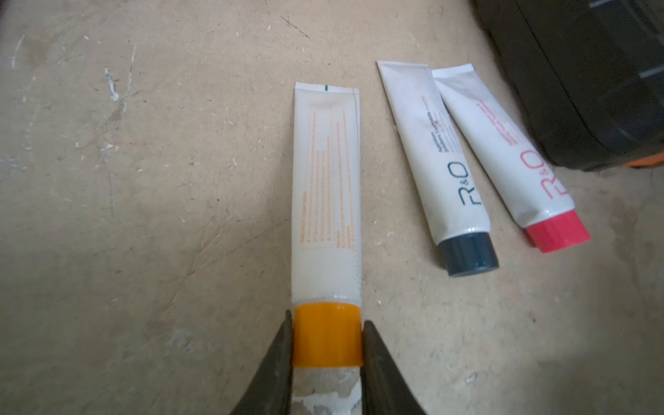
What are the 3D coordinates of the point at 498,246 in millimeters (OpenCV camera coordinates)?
(120, 28, 165)

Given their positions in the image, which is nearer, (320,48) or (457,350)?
(457,350)

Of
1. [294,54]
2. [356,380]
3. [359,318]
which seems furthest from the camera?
[294,54]

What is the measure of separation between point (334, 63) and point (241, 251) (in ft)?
0.517

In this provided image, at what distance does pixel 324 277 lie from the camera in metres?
0.089

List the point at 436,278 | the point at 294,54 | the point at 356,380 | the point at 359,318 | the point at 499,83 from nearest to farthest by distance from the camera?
the point at 359,318 → the point at 356,380 → the point at 436,278 → the point at 294,54 → the point at 499,83

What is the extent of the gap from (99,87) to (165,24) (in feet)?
0.218

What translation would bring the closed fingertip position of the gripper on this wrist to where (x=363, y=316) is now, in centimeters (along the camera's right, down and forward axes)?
(1.9, 0.9, 3.7)

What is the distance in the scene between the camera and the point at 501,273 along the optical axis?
15.9cm

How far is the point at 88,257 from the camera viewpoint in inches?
4.59

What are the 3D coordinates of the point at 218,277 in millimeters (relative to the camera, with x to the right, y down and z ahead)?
(-60, 37, 125)

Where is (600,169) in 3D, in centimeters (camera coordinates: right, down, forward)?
(22.7, -2.7, 19.4)

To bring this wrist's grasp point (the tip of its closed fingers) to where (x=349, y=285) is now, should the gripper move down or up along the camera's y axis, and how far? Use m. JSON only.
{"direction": "up", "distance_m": 0.021}

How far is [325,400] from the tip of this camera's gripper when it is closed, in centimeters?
4.7

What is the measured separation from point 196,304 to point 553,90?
28.5cm

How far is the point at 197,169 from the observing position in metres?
0.142

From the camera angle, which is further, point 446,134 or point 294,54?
point 294,54

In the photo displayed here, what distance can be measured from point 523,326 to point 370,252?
0.109 m

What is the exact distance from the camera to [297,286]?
0.297ft

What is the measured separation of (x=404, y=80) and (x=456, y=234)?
0.405ft

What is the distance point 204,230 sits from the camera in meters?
0.131

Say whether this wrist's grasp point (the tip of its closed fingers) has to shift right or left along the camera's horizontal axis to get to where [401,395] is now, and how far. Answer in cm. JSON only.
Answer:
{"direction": "right", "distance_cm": 1.9}

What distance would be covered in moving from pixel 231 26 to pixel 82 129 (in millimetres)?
124

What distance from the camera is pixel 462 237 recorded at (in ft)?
0.424

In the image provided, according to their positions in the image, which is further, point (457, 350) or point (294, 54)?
point (294, 54)

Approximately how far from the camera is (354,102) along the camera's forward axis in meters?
0.158

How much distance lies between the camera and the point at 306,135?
0.138 m
